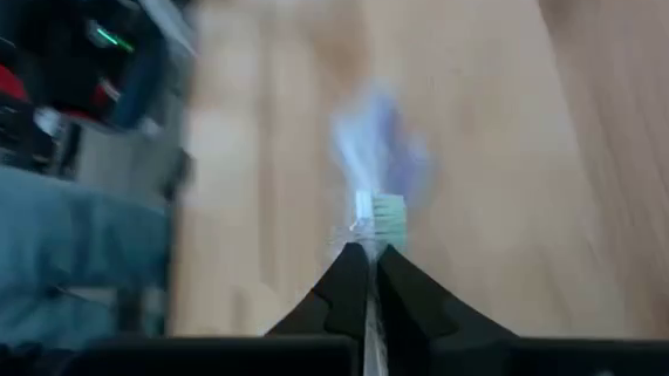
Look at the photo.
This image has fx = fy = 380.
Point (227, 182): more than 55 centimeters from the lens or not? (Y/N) N.
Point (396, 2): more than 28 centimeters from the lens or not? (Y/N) N.
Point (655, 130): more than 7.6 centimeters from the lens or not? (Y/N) Y.
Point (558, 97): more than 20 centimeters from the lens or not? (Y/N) N.
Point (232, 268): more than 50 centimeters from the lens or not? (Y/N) N.
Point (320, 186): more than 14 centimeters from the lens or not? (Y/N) Y.
